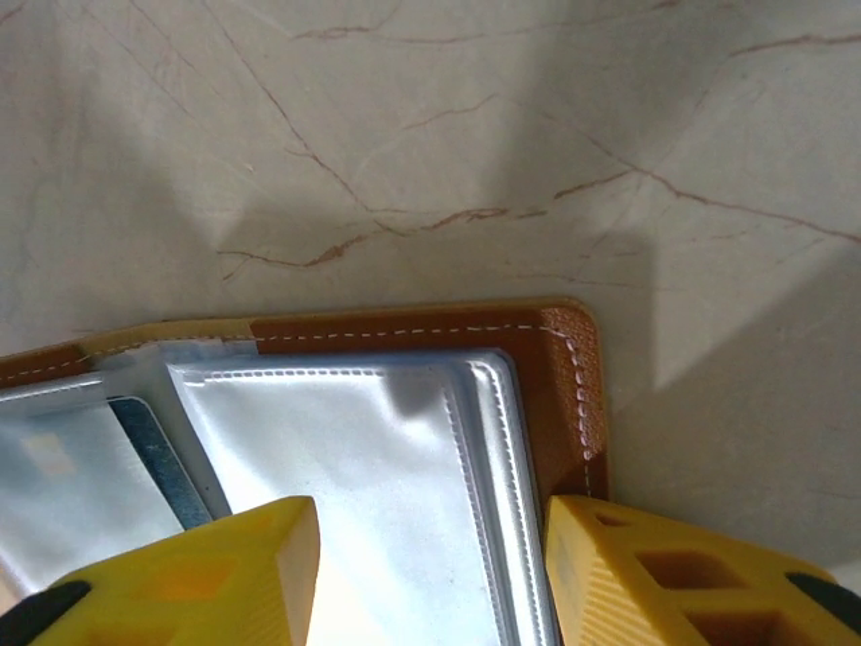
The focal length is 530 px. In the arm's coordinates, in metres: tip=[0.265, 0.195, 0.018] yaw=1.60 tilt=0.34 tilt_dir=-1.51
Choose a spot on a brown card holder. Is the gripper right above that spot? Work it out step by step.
Brown card holder: at (548, 337)
Going straight down, the gripper lands at: (435, 518)
Offset right in the picture ≈ 0.015 m
Offset up in the picture ≈ 0.037 m
Picture right, in the arm's axes = (cos(yaw), sin(yaw)) = (cos(1.60), sin(1.60)) = (-0.029, 1.000)
Picture up, in the arm's axes = (-sin(yaw), cos(yaw)) = (-1.000, -0.029)
Move = offset right * picture right + offset up * picture up = 0.015 * (-0.029, 1.000) + 0.037 * (-1.000, -0.029) = (-0.037, 0.014) m
New position = tip + move = (0.265, 0.195) + (-0.037, 0.014) = (0.228, 0.209) m
Length of the move = sqrt((-0.037)^2 + 0.014^2) = 0.040 m
Lined up (within 0.02 m)? 0.040 >= 0.02, so no
